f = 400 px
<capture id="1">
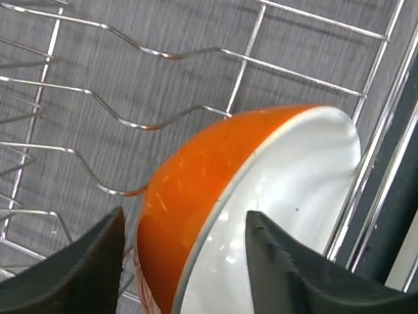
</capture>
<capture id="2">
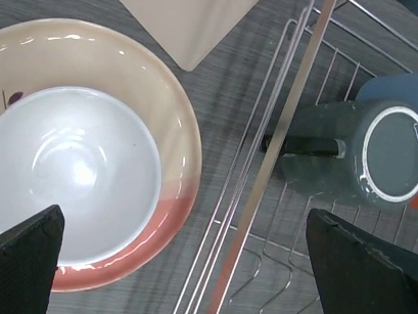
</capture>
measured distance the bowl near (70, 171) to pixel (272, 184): 0.188 m
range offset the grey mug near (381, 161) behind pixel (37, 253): 0.172 m
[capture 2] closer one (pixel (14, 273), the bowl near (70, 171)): Pixel (14, 273)
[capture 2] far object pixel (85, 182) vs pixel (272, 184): Pixel (272, 184)
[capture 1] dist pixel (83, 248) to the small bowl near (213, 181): 0.043 m
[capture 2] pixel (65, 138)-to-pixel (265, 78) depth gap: 0.074 m
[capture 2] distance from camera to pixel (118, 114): 0.273 m
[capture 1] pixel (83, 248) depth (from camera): 0.102 m
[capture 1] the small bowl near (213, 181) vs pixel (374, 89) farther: Pixel (374, 89)
